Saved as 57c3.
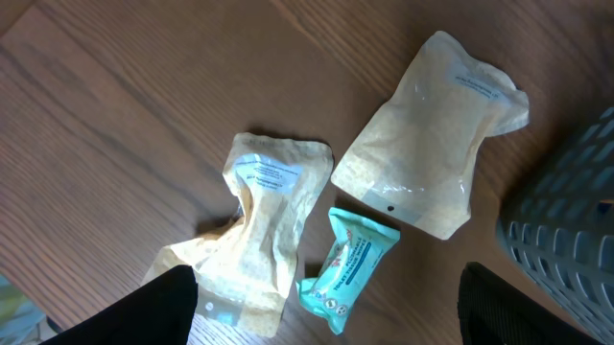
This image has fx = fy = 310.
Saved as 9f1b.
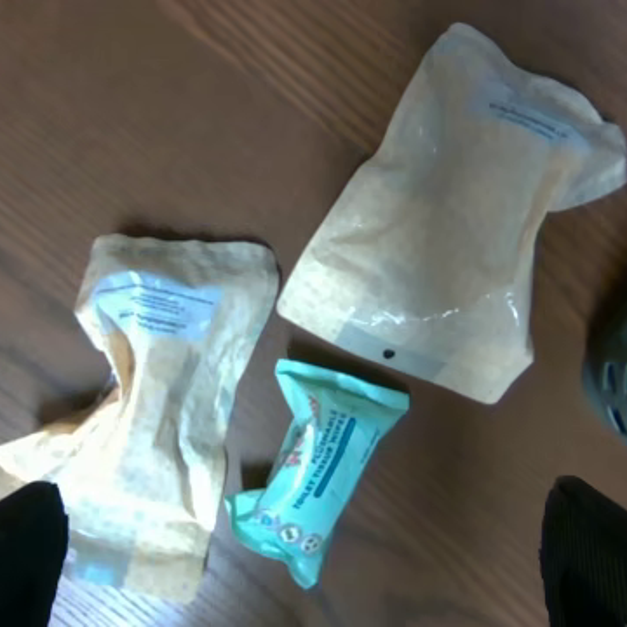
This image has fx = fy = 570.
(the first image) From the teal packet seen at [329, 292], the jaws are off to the left as seen in the photo.
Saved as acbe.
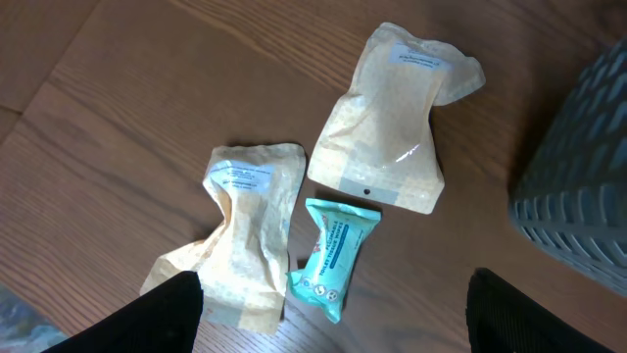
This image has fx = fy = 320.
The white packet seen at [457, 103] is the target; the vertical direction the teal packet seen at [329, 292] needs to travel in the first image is up.
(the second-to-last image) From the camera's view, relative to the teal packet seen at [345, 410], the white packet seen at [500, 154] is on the right.
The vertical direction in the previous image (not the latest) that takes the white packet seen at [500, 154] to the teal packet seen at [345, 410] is down.
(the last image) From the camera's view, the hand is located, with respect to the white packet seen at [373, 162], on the left.
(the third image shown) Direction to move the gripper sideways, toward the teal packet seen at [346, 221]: right.
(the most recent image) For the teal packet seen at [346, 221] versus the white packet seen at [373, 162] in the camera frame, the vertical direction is down.
